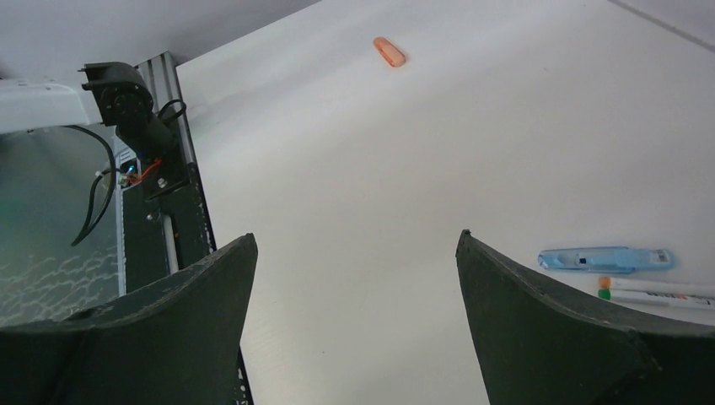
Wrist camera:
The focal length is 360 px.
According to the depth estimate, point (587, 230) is 15.1 in from the camera.
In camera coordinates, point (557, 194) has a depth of 16.2 in.
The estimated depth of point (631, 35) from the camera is 20.7 in.
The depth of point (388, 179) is 18.6 in.
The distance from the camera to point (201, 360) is 3.8 in.
